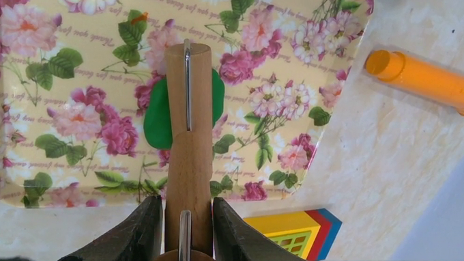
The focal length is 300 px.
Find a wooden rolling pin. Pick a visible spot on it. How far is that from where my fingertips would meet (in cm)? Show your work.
Where the fingertips would meet: at (186, 203), depth ≈ 14.9 cm
Wooden rolling pin: at (188, 196), depth ≈ 13.7 cm
Ahead = object depth − fingertip depth = 13.7 − 14.9 = -1.2 cm
Right of the fingertips ≈ 0.2 cm
Down from the fingertips ≈ -0.5 cm
Total distance = √(ahead² + right² + down²) = √((-1.2)² + 0.2² + (-0.5)²) = 1.3 cm
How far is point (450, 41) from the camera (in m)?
0.341
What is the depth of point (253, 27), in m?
0.238
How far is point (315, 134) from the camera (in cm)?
31.1
